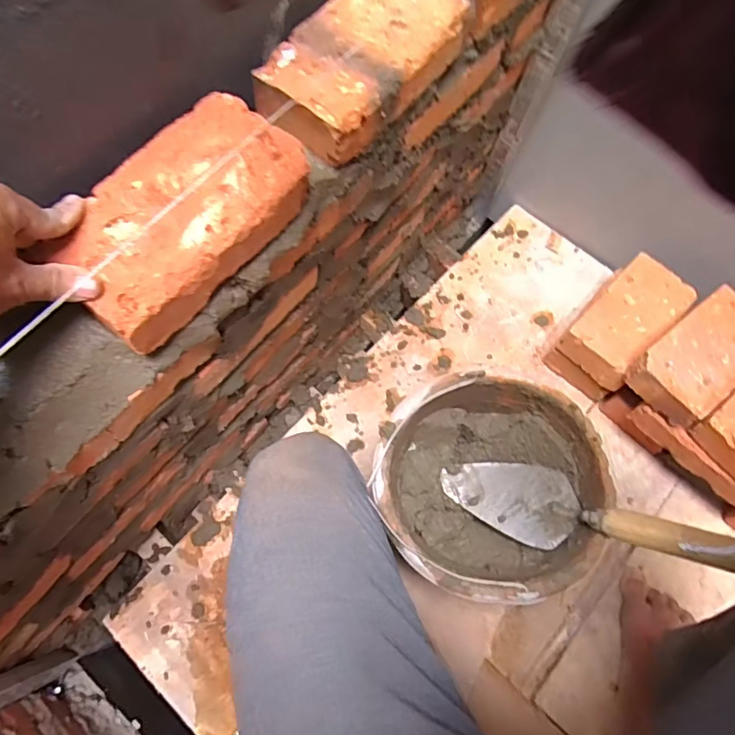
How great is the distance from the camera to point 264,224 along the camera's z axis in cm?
38.0

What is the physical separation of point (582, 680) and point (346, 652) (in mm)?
423

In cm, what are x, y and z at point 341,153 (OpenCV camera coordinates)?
(-2.2, -17.9, 42.6)

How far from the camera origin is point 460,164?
72.8 cm

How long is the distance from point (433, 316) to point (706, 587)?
52.1 cm

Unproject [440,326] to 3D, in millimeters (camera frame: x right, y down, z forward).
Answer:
(114, -65, 808)

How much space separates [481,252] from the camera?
855mm

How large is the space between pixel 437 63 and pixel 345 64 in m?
0.094

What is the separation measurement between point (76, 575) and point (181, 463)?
0.528 ft

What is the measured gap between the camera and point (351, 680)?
15.03 inches

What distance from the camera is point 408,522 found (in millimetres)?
604

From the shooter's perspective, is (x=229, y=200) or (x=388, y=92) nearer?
(x=229, y=200)

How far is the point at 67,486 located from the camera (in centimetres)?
39.3

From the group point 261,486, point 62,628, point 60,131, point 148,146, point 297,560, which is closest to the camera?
point 60,131

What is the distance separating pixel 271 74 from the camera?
0.414 m

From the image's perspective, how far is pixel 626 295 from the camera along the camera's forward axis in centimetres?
73.3

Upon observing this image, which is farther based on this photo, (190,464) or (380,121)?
(190,464)

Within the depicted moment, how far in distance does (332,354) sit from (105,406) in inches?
18.29

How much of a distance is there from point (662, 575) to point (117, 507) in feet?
2.255

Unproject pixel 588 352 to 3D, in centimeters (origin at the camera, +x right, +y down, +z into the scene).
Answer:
(29.7, -2.0, 70.1)

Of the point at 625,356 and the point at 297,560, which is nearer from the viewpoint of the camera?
the point at 297,560

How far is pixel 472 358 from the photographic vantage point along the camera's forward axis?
2.603ft

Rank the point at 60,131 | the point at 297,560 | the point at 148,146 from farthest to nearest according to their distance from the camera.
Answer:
1. the point at 297,560
2. the point at 148,146
3. the point at 60,131
